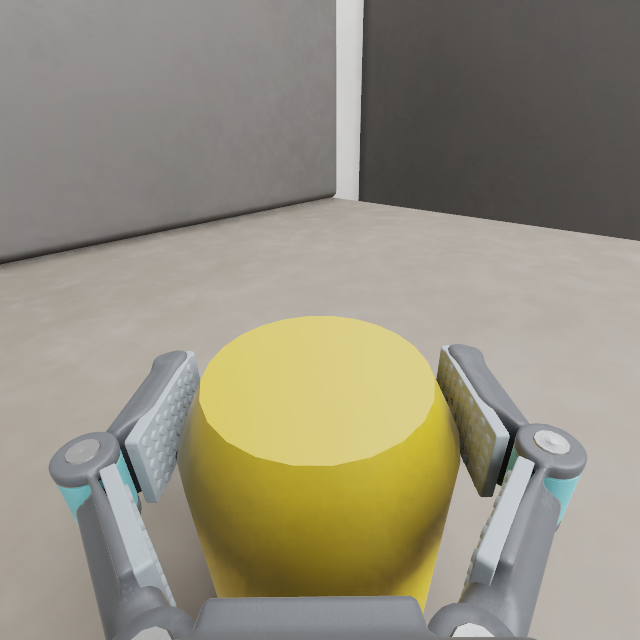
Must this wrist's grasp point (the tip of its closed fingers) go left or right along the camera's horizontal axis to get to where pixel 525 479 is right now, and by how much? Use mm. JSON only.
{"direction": "right", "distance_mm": 46}

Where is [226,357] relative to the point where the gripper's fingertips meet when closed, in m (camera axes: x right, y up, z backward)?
(-0.030, 0.010, 0.015)

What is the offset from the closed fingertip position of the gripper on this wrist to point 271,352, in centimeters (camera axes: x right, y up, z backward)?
(-1.5, 1.1, 1.3)

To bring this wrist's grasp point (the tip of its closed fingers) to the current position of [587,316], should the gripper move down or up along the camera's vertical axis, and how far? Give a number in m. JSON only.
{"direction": "up", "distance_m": 0.026}

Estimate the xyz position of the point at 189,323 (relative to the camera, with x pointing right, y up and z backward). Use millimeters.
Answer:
(-145, -4, -408)

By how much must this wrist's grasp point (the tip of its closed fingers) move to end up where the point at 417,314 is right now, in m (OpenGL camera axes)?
(0.111, 0.028, -0.281)

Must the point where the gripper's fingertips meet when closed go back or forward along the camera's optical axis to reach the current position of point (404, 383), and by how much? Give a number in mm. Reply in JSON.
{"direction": "back", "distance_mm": 28}

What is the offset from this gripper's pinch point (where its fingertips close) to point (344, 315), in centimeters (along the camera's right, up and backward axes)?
(2.8, 2.7, -28.2)

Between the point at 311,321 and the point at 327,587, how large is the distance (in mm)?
82

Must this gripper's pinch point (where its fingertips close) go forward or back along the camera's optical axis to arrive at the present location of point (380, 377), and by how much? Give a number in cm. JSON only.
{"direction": "back", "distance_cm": 2.5}

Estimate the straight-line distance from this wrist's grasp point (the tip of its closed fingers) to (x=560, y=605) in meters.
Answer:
0.153

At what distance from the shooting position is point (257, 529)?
86mm

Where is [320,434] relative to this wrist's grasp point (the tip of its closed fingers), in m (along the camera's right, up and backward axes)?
(0.001, -0.006, 0.044)

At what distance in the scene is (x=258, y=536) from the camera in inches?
3.37

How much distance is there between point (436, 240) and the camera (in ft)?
2.215

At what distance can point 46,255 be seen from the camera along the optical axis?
0.645m

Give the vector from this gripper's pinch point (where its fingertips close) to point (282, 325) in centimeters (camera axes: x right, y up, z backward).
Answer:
(-1.3, 2.0, -0.3)

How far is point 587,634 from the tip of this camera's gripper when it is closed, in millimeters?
158

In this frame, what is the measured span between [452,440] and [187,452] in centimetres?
7.5

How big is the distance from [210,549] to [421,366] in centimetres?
8.0
